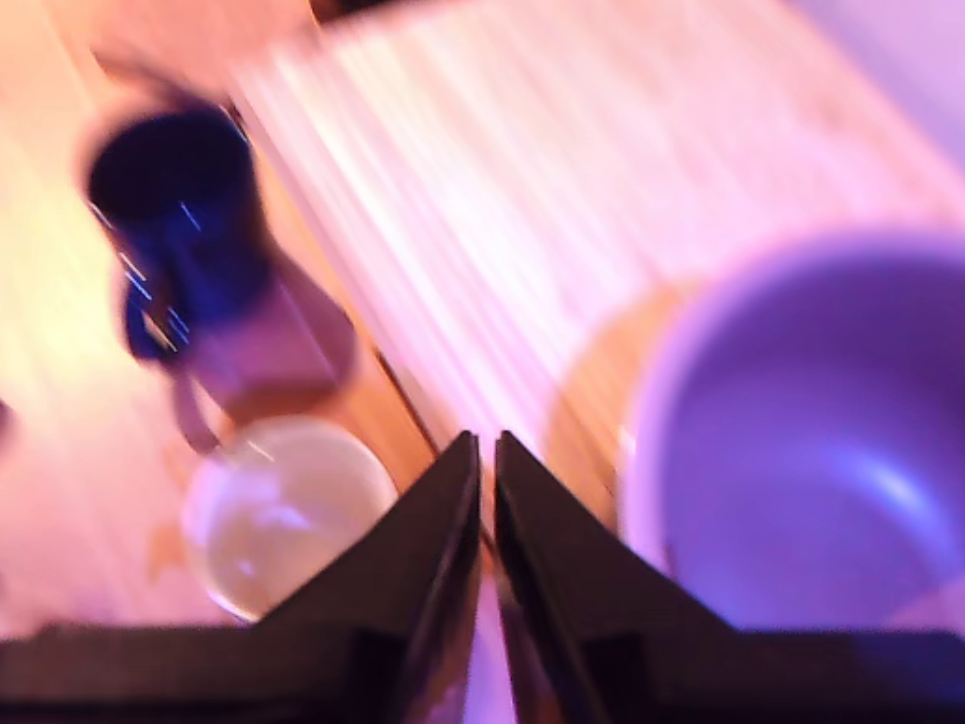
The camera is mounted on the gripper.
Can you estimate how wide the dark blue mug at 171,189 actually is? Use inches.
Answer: Maybe 2.8 in.
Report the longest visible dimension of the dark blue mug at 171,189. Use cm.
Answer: It's 11.9 cm long.
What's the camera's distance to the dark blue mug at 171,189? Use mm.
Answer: It's 465 mm away.
